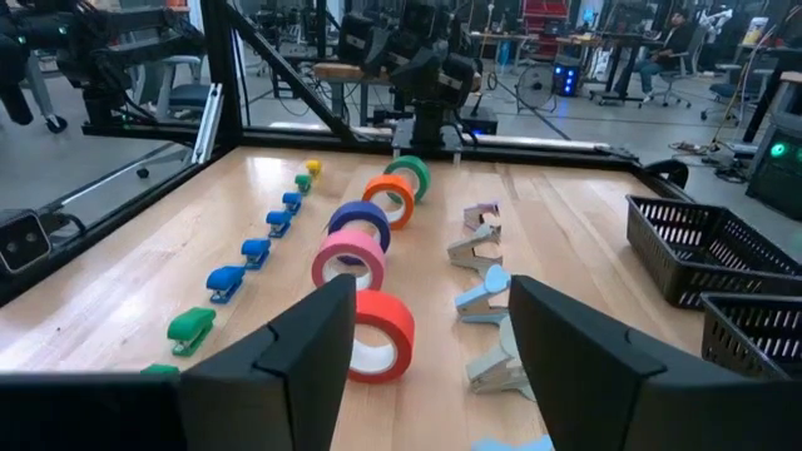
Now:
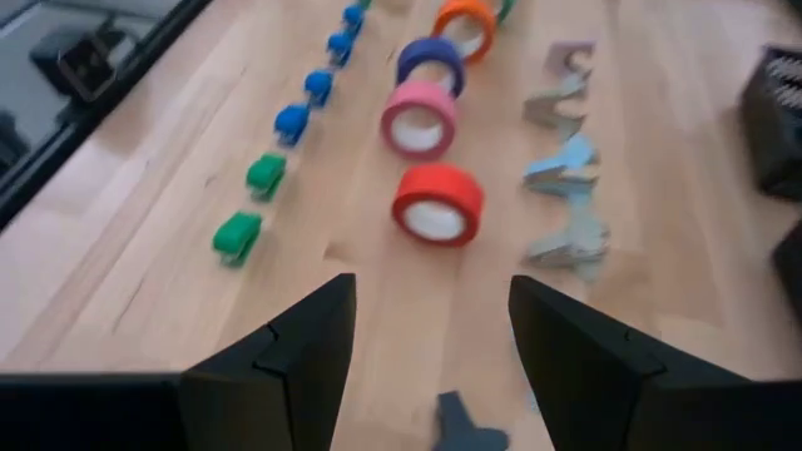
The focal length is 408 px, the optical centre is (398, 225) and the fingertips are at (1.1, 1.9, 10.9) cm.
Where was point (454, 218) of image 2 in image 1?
[387, 349]
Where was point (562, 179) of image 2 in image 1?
[492, 307]
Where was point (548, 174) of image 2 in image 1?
[478, 303]
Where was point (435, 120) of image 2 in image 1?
[365, 267]
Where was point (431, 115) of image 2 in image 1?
[361, 262]
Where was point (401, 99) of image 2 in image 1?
[332, 243]
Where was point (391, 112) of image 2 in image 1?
[323, 256]
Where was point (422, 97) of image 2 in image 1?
[352, 241]
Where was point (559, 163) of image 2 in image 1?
[486, 290]
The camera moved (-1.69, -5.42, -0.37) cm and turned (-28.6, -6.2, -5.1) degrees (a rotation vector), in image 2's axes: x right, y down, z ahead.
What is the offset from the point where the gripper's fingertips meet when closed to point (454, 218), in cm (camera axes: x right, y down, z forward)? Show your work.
In image 1: (387, 349)
Lens distortion: small
With the camera's turn undone = (387, 349) rotated by (28.6, 6.2, 5.1) degrees = (430, 141)
Parallax in y = 141 - 218 = -77 px
Pixels from centre = 141 - 225 = -84 px
Depth = (focal length * move down - pixels from centre * move ahead) / parallax = (408 * (-5.42) - (-84) * (-0.37)) / (-77) = (-2211.36 - 31.08) / (-77) = -2242.44 / (-77) = 29.1 cm
Right of the camera = (x - centre x) * depth / focal length = (454 - 398) * 29.1 / 408 = 4.0 cm
Down from the camera = (y - centre y) * depth / focal length = (218 - 225) * 29.1 / 408 = -0.5 cm
From the fingertips = (right, down, depth) - fingertips = (4.0, -0.5, 29.1) - (1.1, 1.9, 10.9) = (2.9, -2.4, 18.2) cm
Would the fingertips close on that exact spot? no
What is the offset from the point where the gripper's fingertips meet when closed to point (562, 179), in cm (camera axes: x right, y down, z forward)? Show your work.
In image 1: (492, 307)
Lens distortion: small
With the camera's turn undone = (492, 307) rotated by (28.6, 6.2, 5.1) degrees = (545, 109)
Parallax in y = 109 - 179 = -70 px
Pixels from centre = 109 - 225 = -116 px
Depth = (focal length * move down - pixels from centre * move ahead) / parallax = (408 * (-5.42) - (-116) * (-0.37)) / (-70) = (-2211.36 - 42.92) / (-70) = -2254.28 / (-70) = 32.2 cm
Right of the camera = (x - centre x) * depth / focal length = (562 - 398) * 32.2 / 408 = 12.9 cm
Down from the camera = (y - centre y) * depth / focal length = (179 - 225) * 32.2 / 408 = -3.6 cm
From the fingertips = (right, down, depth) - fingertips = (12.9, -3.6, 32.2) - (1.1, 1.9, 10.9) = (11.8, -5.5, 21.3) cm
Would the fingertips close on that exact spot? no
